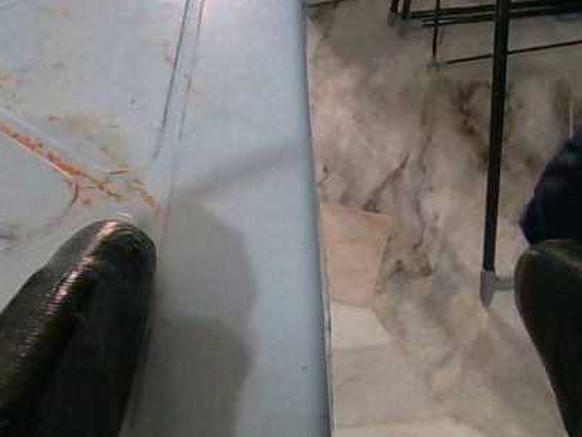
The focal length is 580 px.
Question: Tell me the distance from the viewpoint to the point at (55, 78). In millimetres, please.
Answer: 156mm

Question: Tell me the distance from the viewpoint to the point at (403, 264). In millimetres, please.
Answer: 985mm

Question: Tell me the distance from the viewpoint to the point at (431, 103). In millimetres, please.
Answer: 1248mm

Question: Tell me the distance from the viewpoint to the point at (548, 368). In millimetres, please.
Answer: 90mm

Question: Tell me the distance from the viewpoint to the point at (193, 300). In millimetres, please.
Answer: 102mm

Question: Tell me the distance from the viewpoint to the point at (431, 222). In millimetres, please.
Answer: 1038mm

